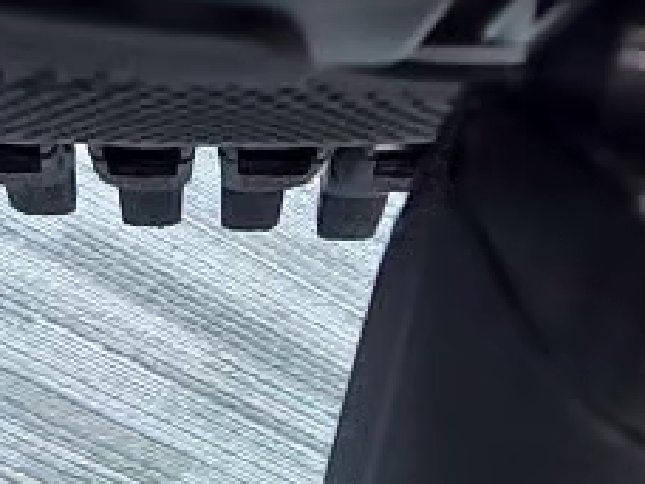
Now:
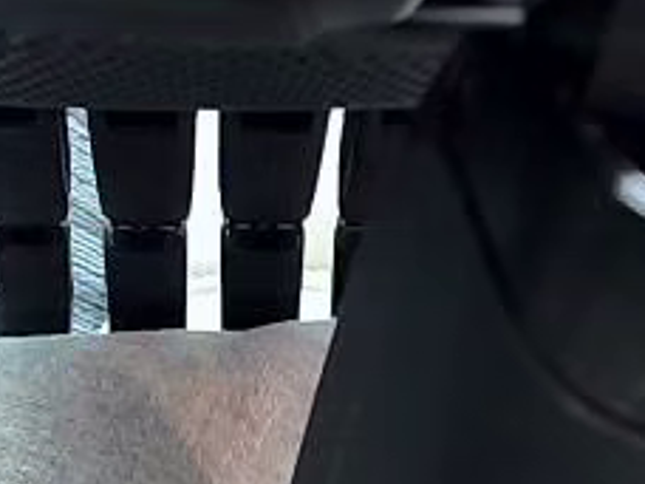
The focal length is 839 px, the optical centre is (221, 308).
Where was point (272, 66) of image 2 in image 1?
on the gripper
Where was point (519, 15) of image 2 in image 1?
on the gripper
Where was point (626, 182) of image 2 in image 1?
on the gripper
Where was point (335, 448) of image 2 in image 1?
on the gripper
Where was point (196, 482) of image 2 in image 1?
out of view
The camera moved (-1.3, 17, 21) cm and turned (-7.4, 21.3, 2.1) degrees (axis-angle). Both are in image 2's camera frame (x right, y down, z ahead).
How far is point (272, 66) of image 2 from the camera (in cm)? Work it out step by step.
Same point in image 1: it moves with the camera, so can't triangulate
Depth by eye ≈ 7.1 cm
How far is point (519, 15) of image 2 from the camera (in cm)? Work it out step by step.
Same point in image 1: it moves with the camera, so can't triangulate
Depth by eye ≈ 5.5 cm
